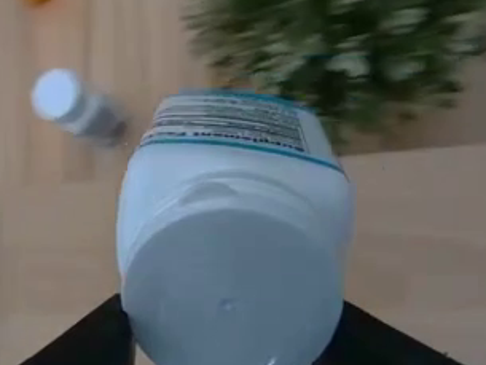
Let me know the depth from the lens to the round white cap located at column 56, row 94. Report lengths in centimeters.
The depth of the round white cap located at column 56, row 94 is 40.0 centimeters.
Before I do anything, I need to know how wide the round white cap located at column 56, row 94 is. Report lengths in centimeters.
Edge to edge, the round white cap located at column 56, row 94 spans 4.3 centimeters.
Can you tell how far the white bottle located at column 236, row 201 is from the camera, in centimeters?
Along the camera's viewing axis, the white bottle located at column 236, row 201 is 9.1 centimeters out.
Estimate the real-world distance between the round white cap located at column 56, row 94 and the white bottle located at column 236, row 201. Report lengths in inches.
From the round white cap located at column 56, row 94 to the white bottle located at column 236, row 201 it is 13.5 inches.
